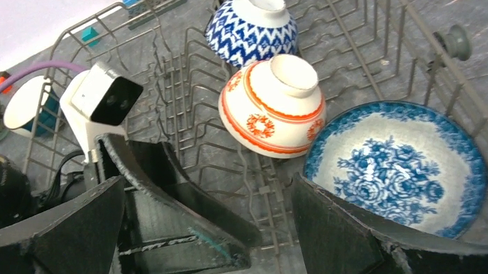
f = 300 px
Prompt: From the camera, how far is the blue floral bowl at pixel (394,158)?
Response: 10.3 inches

Prompt: I need the width of the red-white patterned bowl at pixel (272,108).
Response: 3.8 inches

Prompt: Of the blue-and-white floral ceramic bowl at pixel (252,31) and the red-white patterned bowl at pixel (272,108), which lies nearer to the camera?
Response: The red-white patterned bowl

Prompt: How far are the blue floral bowl at pixel (394,158) and the blue-and-white floral ceramic bowl at pixel (252,31) from each other?
Response: 7.4 inches

